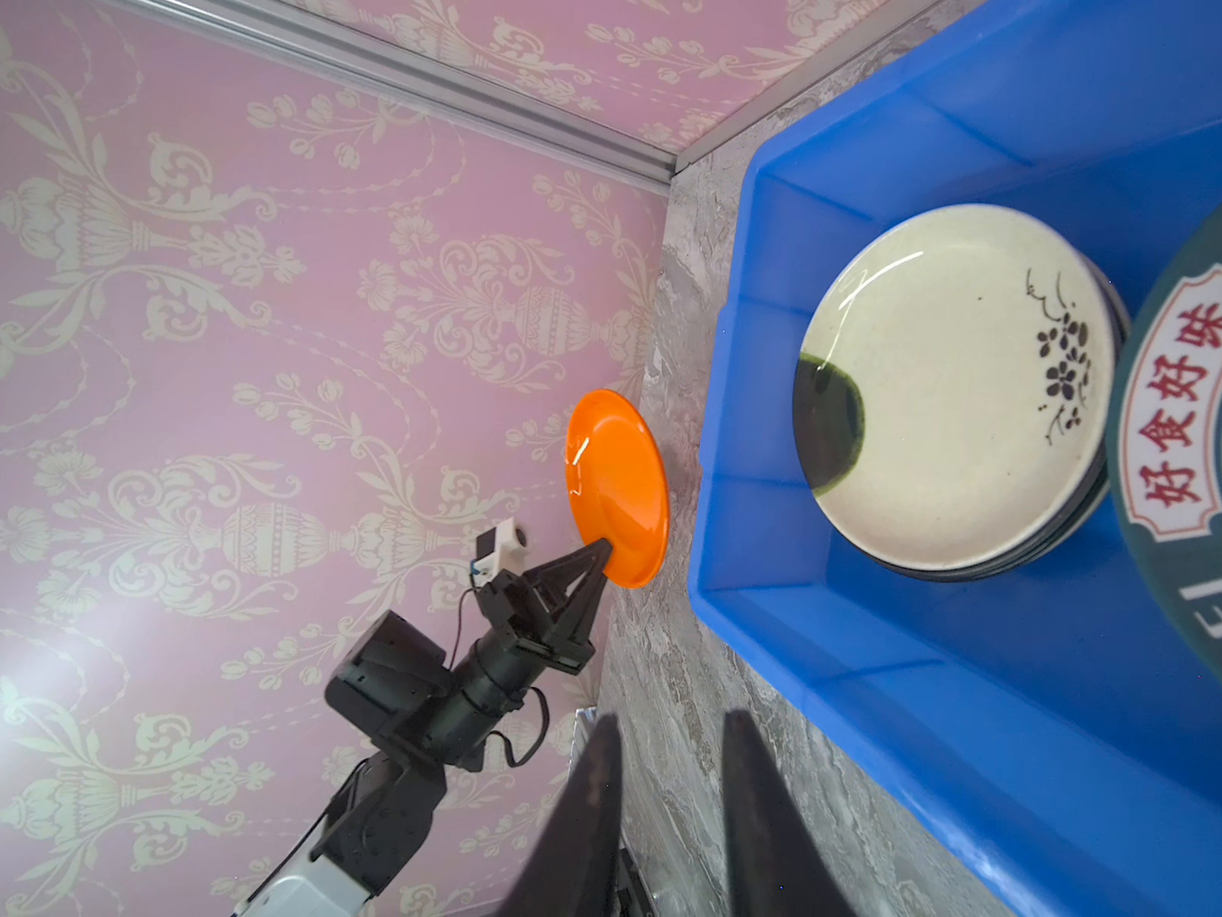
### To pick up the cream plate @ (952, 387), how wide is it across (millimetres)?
It's about 145 millimetres across.

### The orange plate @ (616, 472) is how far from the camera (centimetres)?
About 43 centimetres.

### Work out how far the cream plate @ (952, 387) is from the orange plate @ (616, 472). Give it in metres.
My estimate is 0.27 metres.

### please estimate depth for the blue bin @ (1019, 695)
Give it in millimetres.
Roughly 223 millimetres from the viewpoint.

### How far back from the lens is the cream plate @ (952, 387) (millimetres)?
Maybe 242 millimetres.

